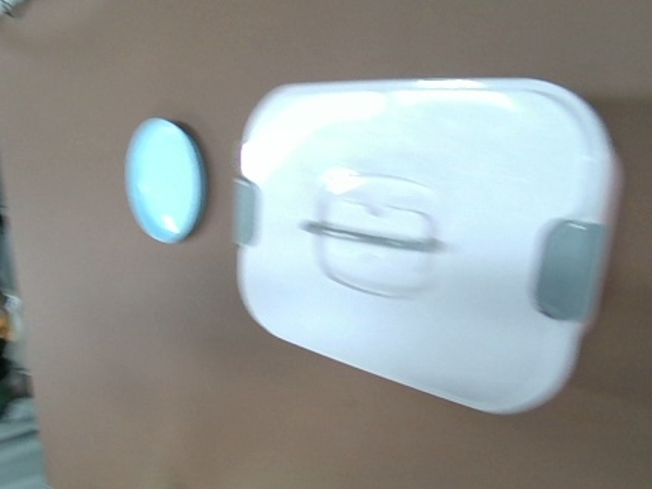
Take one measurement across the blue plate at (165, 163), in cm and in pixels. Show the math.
Actual size ≈ 18.5 cm
Edge pixels: (165, 120), (165, 241)
Size in the image = 241 - 120 = 121 px
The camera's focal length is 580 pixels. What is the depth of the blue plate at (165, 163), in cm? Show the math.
Depth = focal length · actual size / size in the image = 580 · 18.5 / 121 = 88.7 cm
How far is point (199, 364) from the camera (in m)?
0.945
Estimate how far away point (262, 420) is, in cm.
85.9
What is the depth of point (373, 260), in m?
0.484
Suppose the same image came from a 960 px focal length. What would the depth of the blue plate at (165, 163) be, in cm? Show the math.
Depth = focal length · actual size / size in the image = 960 · 18.5 / 121 = 146.8 cm
